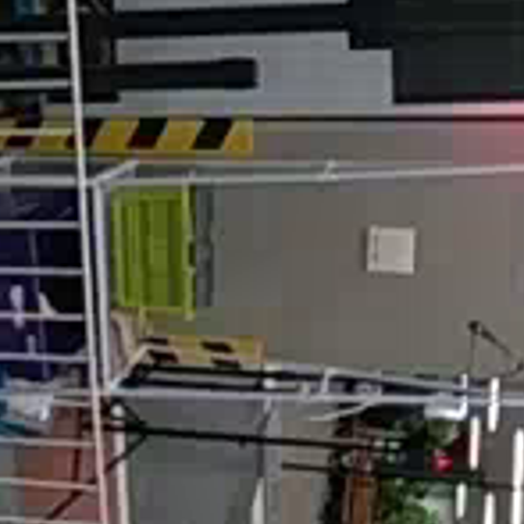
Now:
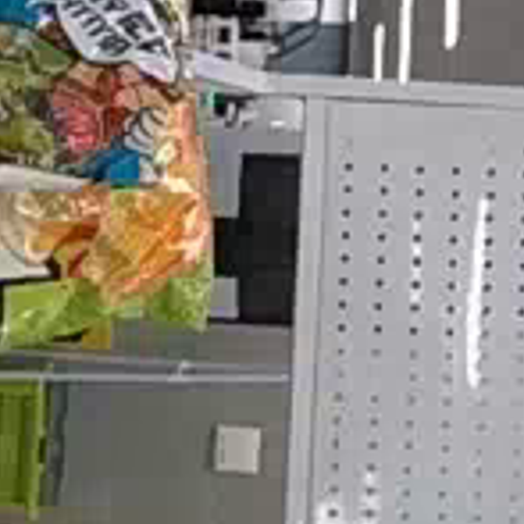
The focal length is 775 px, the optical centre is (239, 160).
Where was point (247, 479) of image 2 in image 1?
[404, 279]
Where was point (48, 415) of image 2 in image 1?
[194, 219]
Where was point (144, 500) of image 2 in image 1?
[298, 302]
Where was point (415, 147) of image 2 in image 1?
out of view
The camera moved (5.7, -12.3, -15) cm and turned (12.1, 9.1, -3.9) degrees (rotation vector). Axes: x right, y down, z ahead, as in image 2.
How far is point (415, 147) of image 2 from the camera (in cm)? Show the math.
In image 1: out of view, so can't triangulate
Estimated depth ≈ 55.3 cm
